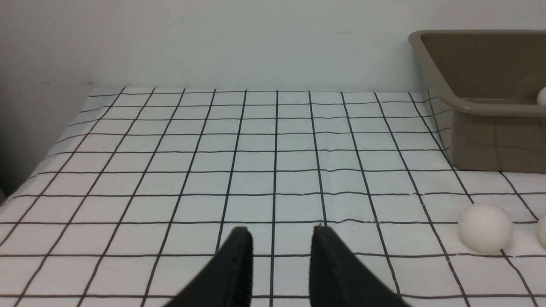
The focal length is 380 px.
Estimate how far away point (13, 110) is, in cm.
62.8
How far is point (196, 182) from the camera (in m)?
0.393
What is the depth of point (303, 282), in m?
0.294
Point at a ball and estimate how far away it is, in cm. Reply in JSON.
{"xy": [484, 225], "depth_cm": 33.1}
